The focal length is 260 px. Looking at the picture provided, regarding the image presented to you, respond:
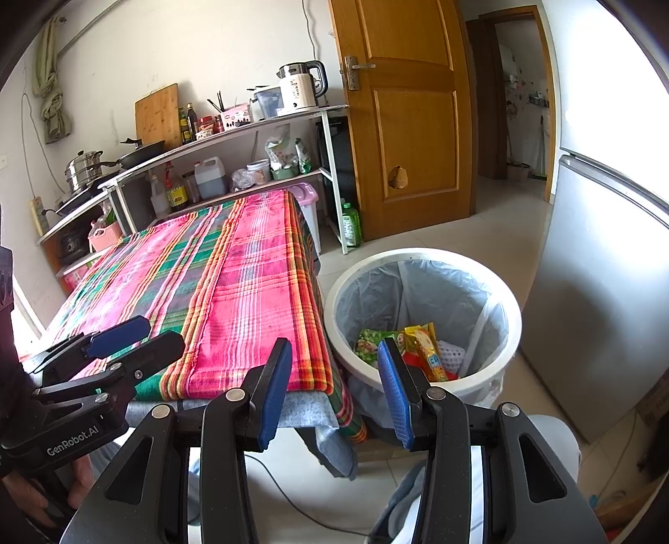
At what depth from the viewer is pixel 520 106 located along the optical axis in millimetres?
1892

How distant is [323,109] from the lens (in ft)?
2.905

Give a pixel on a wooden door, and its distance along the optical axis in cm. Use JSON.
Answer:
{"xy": [410, 117], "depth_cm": 105.7}

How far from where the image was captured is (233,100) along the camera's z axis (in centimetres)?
95.1

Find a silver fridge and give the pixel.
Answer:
(606, 272)

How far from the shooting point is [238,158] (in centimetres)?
129.1

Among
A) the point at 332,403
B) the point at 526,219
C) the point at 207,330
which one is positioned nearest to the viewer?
the point at 332,403

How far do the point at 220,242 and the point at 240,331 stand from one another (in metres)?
0.239

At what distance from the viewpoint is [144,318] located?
0.528 feet

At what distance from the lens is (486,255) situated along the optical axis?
1.151 metres

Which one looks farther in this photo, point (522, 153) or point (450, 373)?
point (522, 153)

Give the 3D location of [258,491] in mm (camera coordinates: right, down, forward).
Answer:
(-184, 521, 463)

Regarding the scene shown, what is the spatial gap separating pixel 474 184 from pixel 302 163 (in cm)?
106.9

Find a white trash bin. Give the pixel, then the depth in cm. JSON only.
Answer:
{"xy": [422, 255], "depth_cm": 37.6}

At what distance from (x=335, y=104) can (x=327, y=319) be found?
1442 millimetres

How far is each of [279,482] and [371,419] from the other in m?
0.432

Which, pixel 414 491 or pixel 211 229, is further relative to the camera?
pixel 211 229

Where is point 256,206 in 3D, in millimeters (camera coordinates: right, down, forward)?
(-173, -171, 547)

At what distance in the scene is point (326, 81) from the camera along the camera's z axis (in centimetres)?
82.1

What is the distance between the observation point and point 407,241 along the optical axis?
134.2 cm

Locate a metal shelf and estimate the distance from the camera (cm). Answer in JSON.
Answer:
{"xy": [236, 132], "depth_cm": 88.8}

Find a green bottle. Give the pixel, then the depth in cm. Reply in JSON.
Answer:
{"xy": [350, 224], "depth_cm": 125.6}
